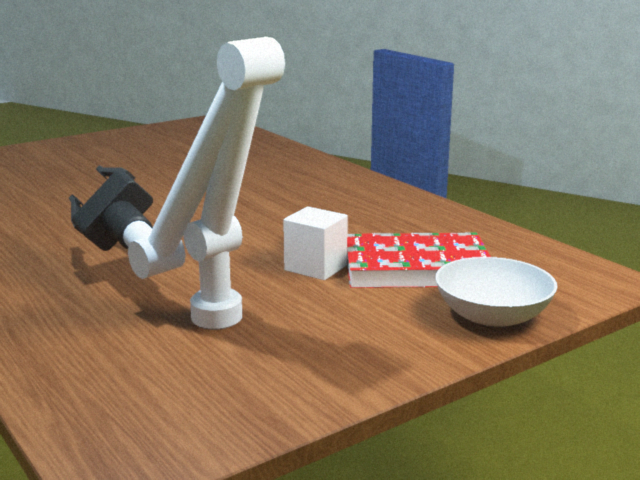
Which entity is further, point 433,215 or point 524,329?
point 433,215

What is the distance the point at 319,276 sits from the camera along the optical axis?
51.11 inches

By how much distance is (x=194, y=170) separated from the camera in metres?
1.05

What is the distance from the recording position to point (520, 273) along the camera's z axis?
1229 millimetres

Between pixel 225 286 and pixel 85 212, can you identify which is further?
pixel 85 212

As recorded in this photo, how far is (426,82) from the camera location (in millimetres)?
2510

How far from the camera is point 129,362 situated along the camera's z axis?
1.06 m

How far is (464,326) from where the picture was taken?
45.52 inches

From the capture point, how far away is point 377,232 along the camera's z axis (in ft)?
4.87

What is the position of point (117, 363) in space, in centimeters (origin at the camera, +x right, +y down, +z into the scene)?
(-25.2, 15.4, 106.3)

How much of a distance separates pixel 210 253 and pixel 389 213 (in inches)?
21.57

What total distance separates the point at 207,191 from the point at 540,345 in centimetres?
47.3

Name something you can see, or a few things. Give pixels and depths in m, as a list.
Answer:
- box (315,243): 1.282 m

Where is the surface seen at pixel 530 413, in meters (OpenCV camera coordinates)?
(0.506, 0.417, 2.051)

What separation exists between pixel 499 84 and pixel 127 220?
269.6 cm

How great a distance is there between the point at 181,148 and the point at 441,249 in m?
0.86

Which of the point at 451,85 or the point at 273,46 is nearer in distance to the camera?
the point at 273,46

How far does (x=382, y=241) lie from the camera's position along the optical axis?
1.37 meters
